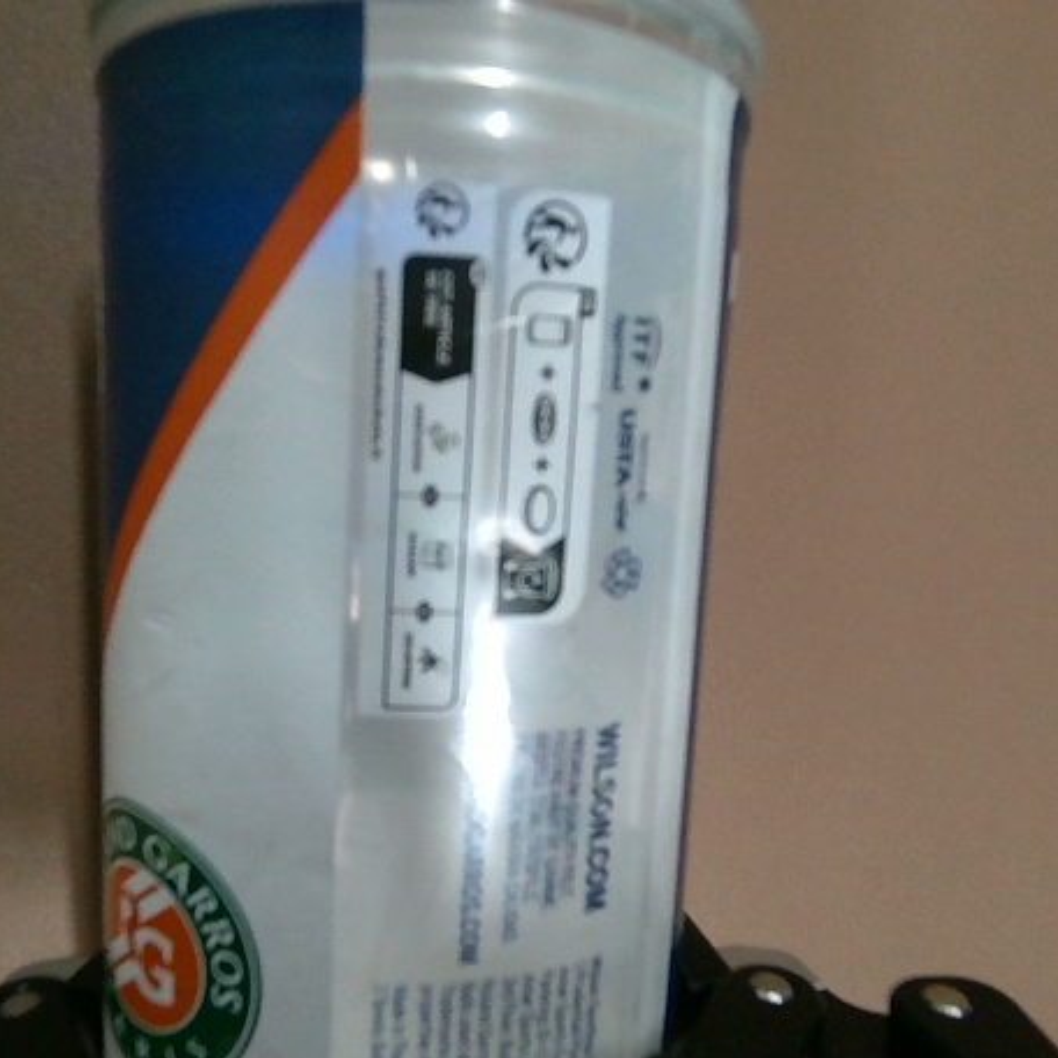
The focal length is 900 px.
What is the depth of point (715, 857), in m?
0.200
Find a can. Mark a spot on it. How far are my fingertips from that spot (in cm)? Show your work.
Where the fingertips would meet: at (419, 887), depth: about 16.4 cm
Can: at (418, 233), depth: about 8.0 cm
Forward = object depth - fingertip depth = 8.0 - 16.4 = -8.4 cm
Right of the fingertips: about 0.5 cm
Down from the fingertips: about -8.9 cm
Total distance = sqrt(forward^2 + right^2 + down^2) = sqrt((-8.4)^2 + 0.5^2 + (-8.9)^2) = 12.2 cm
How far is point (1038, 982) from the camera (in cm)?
24.1
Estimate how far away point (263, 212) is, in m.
0.081
